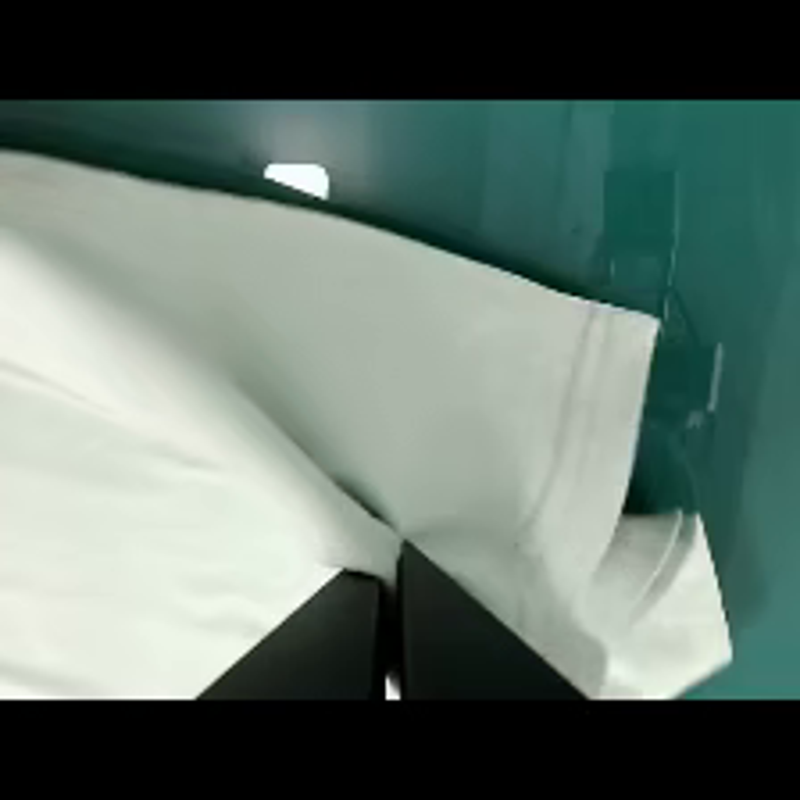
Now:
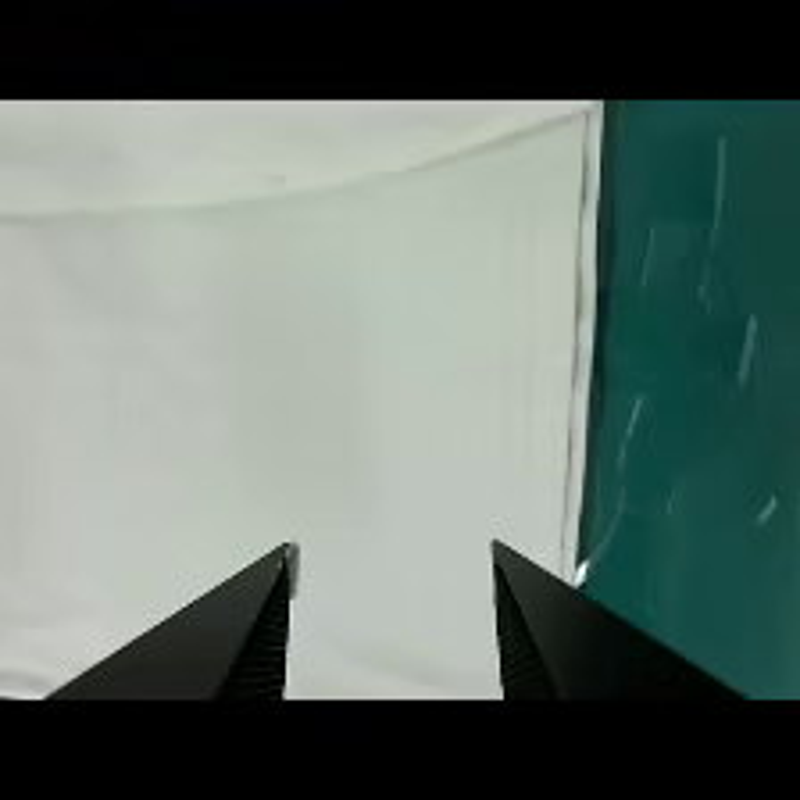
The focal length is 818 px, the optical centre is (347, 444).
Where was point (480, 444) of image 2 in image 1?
out of view
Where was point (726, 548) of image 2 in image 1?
out of view
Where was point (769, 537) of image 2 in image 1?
out of view
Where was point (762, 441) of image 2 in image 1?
out of view
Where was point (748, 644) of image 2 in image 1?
out of view
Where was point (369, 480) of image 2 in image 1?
out of view
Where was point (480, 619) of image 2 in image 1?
out of view
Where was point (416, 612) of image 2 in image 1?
out of view
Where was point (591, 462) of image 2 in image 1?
out of view
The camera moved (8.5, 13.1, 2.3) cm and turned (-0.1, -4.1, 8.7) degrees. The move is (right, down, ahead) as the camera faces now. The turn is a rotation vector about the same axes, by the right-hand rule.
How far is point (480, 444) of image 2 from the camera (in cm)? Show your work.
In image 1: out of view, so can't triangulate
Estimated depth: about 30.0 cm
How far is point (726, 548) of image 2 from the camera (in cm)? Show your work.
In image 1: out of view, so can't triangulate
Estimated depth: about 28.5 cm
